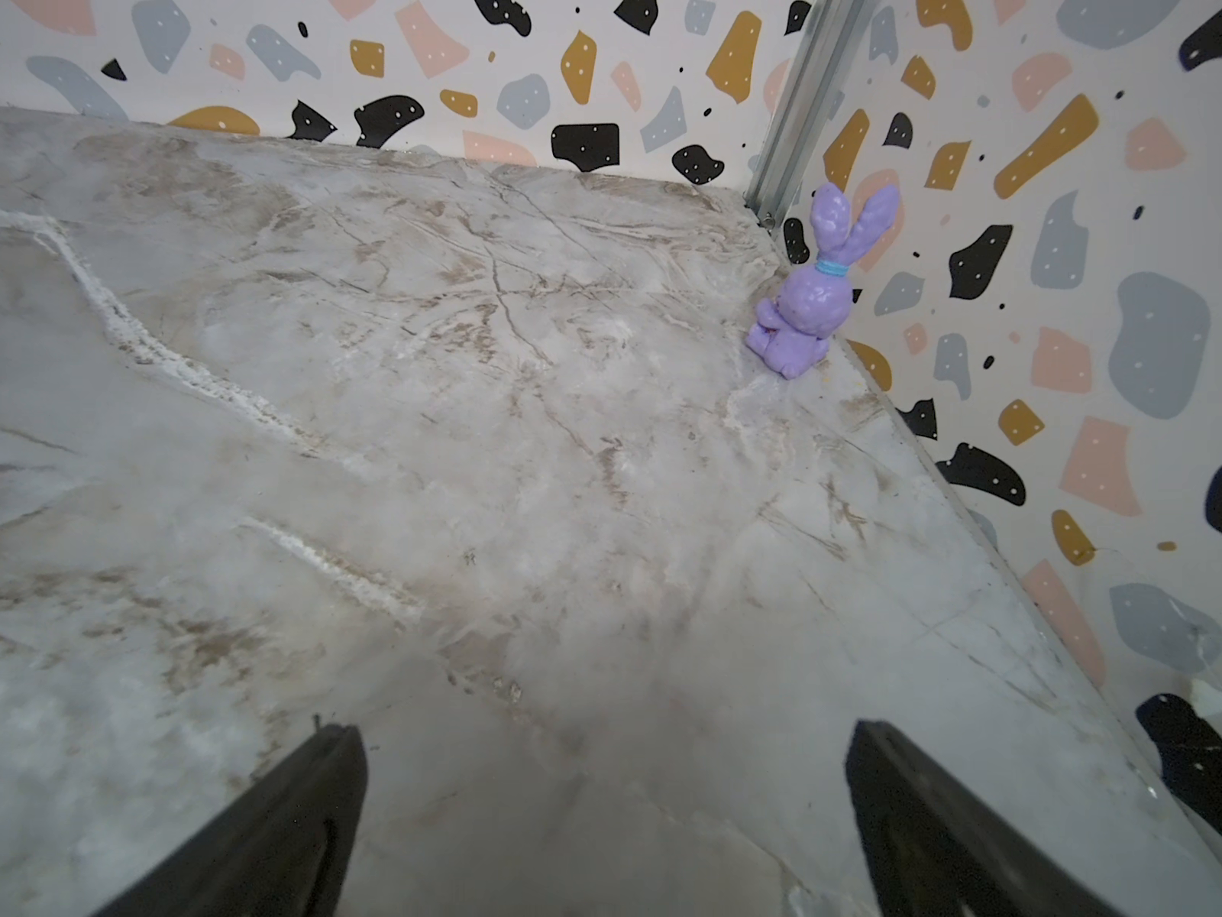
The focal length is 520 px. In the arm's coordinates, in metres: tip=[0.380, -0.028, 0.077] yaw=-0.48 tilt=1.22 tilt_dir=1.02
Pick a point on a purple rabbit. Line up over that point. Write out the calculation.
Purple rabbit: pixel (796, 326)
Spot straight below the gripper: (572, 823)
Error right in the picture ≈ 0.099 m
Error up in the picture ≈ 0.197 m
Picture right, in the arm's axes = (cos(yaw), sin(yaw)) = (cos(-0.48), sin(-0.48)) = (0.887, -0.462)
Picture up, in the arm's axes = (-sin(yaw), cos(yaw)) = (0.462, 0.887)
Move = error right * picture right + error up * picture up = 0.099 * (0.887, -0.462) + 0.197 * (0.462, 0.887) = (0.179, 0.129) m
Goal = tip + move = (0.380, -0.028) + (0.179, 0.129) = (0.559, 0.101) m
Distance to move = sqrt(0.179^2 + 0.129^2) = 0.221 m
Already lined up (within 0.02 m)? 0.221 >= 0.02, so no
